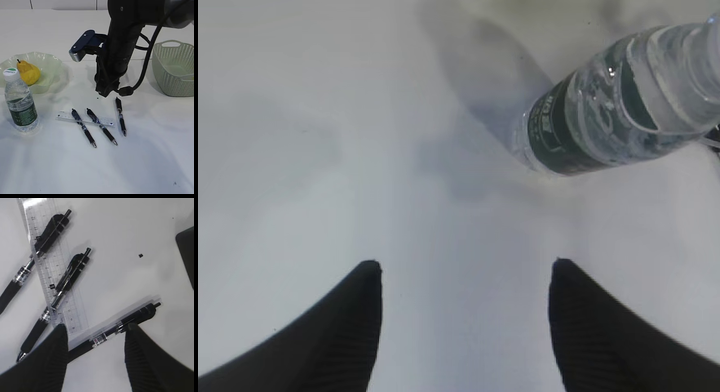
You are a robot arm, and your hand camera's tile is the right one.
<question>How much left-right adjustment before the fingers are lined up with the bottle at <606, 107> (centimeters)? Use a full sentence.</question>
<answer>With respect to the gripper tips, the lateral displacement of the bottle at <606, 107> is 6.3 cm to the right.</answer>
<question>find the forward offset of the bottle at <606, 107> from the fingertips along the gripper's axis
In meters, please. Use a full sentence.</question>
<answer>In the pointing direction, the distance still to close between the jaws and the bottle at <606, 107> is 0.081 m.</answer>
